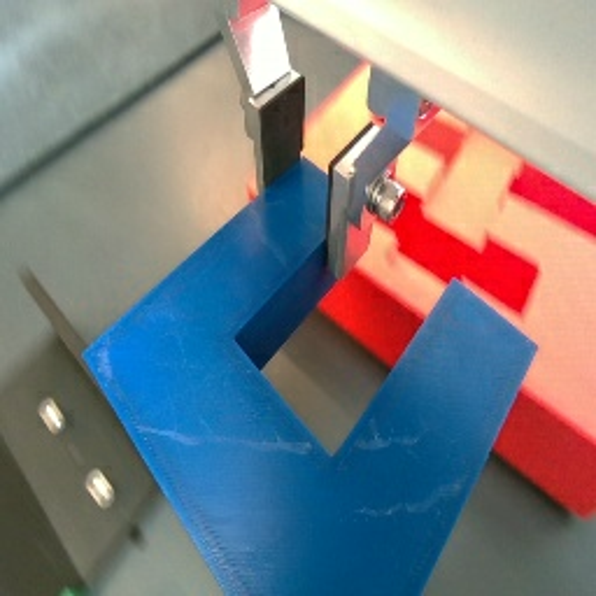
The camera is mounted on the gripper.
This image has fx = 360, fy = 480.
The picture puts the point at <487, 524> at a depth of 19.2 centimetres.
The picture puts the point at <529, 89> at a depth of 5.3 centimetres.
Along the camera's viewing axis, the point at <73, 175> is 33.2 centimetres out.
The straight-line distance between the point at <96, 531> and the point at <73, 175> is 24.8 centimetres.
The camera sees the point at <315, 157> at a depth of 25.1 centimetres.
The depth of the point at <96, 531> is 18.8 centimetres.
